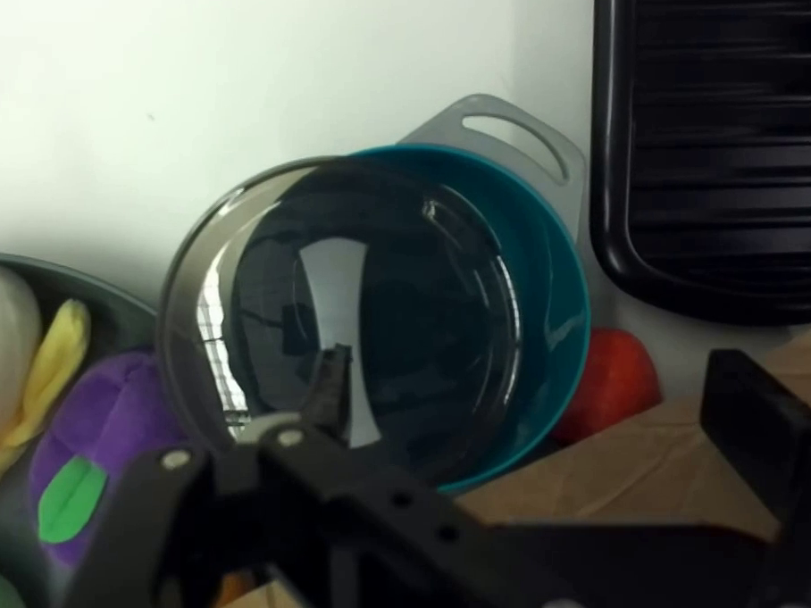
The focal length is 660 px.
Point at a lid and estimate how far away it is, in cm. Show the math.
Position in the image: (341, 254)
Edges: (166, 283), (518, 337)
Apparent span = sqrt((518 - 166)^2 + (337 - 283)^2) = 356 px
Real span ≈ 10.8 cm
Depth = focal length * real span / apparent span = 660 * 10.8 / 356 = 20.0 cm
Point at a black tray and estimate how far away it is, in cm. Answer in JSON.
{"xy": [777, 182], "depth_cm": 28.2}
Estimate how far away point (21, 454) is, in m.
0.28
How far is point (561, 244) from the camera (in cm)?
20.5
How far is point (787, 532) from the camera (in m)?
0.09
